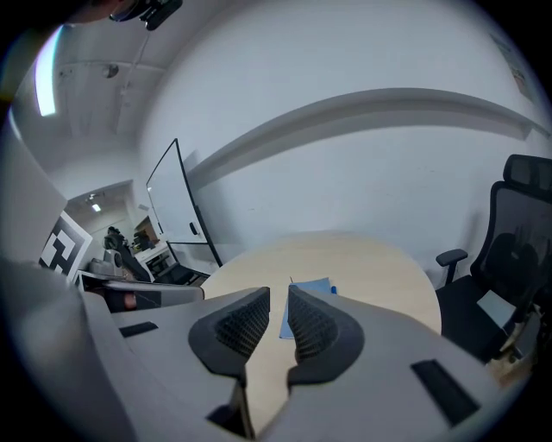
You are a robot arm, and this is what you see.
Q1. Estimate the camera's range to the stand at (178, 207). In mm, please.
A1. 1106mm

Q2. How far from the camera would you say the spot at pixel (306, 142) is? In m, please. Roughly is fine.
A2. 0.76m

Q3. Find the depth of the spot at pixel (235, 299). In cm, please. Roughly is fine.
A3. 8cm

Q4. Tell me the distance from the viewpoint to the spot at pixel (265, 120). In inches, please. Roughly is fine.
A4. 26in

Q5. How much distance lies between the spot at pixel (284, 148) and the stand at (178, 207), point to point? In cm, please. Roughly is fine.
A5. 113cm

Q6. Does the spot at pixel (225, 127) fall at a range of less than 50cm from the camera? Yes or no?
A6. No

